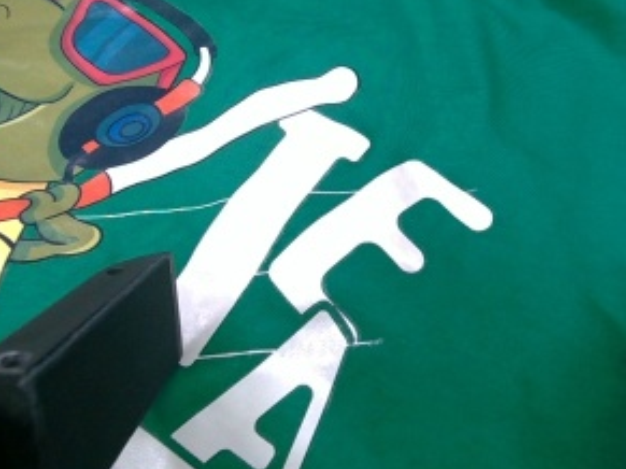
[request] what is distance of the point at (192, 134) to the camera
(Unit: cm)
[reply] About 10.7 cm
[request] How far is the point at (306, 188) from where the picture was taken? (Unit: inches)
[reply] About 3.8 in
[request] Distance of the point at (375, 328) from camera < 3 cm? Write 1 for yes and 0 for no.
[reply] 0
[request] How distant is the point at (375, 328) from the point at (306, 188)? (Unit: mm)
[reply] About 32 mm
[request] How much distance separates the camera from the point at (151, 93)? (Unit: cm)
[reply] About 11.7 cm
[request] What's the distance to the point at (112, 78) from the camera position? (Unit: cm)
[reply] About 12.2 cm
